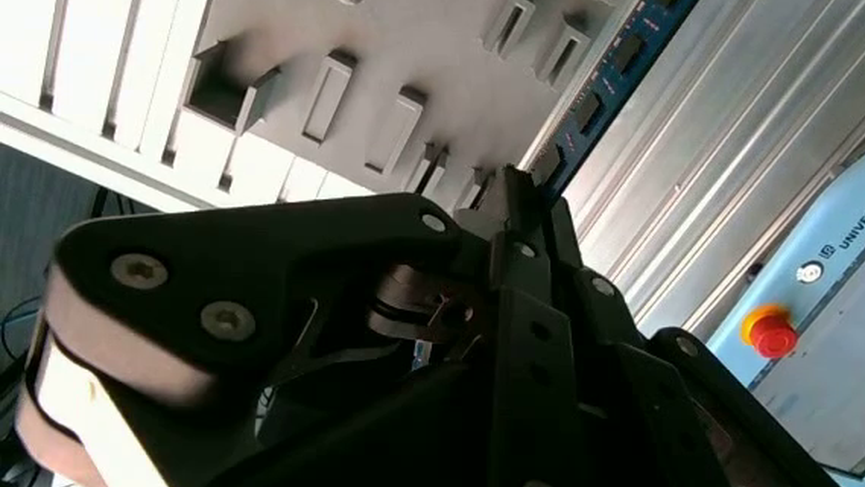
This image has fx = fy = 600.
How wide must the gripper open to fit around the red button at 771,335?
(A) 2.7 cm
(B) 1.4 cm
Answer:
A
